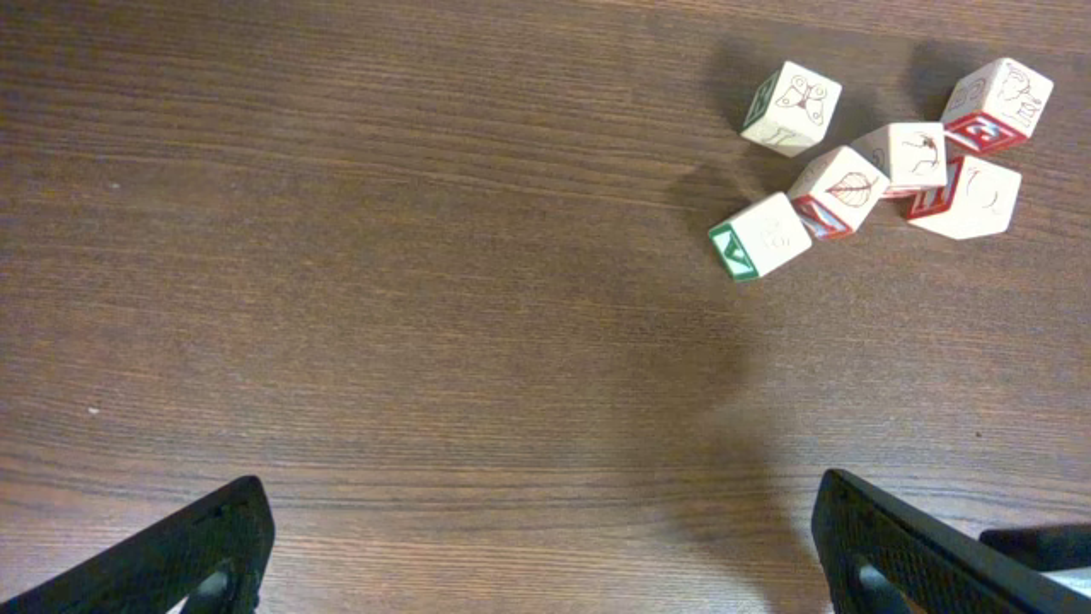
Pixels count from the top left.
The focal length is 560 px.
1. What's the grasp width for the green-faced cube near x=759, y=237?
1.5 in
